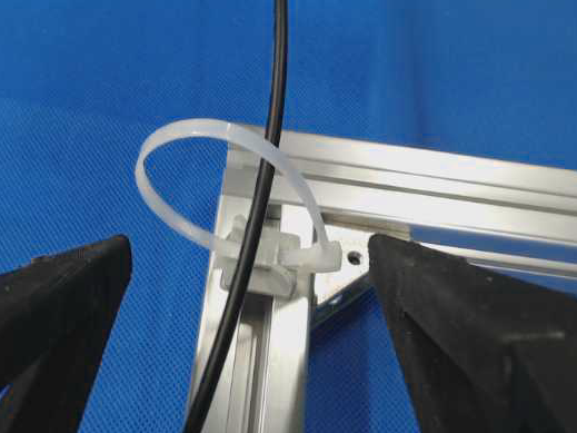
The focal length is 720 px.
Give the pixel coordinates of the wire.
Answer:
(270, 160)

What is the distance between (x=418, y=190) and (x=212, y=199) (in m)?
0.064

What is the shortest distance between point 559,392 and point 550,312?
0.023 m

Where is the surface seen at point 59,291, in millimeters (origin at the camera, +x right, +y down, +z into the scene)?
(-36, 12, 111)

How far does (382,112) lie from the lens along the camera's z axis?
0.834 ft

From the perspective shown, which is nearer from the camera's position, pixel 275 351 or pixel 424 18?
pixel 275 351

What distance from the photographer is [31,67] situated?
25.0cm

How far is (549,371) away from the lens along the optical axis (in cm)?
8.5

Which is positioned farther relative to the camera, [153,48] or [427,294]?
[153,48]

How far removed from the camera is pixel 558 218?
8.21 inches

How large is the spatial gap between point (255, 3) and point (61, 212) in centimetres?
11.3

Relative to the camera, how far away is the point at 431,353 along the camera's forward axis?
0.426 ft

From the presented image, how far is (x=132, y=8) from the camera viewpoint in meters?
0.269

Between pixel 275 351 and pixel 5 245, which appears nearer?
pixel 275 351

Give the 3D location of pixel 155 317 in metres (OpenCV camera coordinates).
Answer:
(-0.038, 0.029, 0.206)

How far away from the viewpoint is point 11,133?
0.235 meters

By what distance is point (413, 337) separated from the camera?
0.133 metres

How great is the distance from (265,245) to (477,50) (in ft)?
0.452
